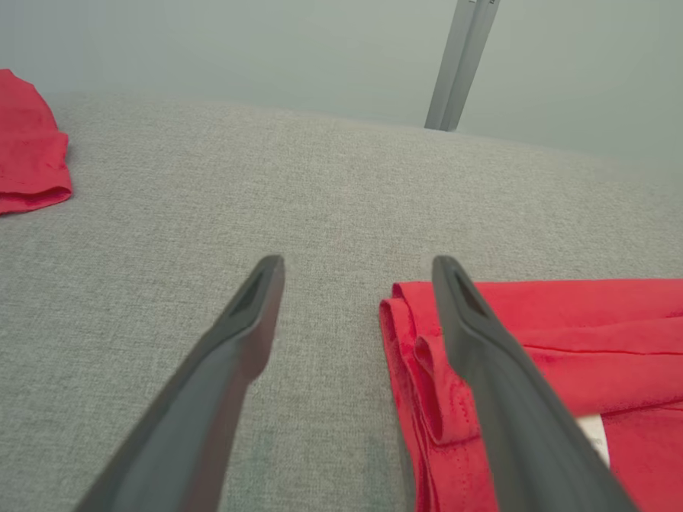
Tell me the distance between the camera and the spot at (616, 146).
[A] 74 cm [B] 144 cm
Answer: [A] 74 cm
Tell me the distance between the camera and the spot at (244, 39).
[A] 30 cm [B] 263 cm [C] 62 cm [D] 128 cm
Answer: [C] 62 cm
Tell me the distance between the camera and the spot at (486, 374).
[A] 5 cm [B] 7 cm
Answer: [B] 7 cm
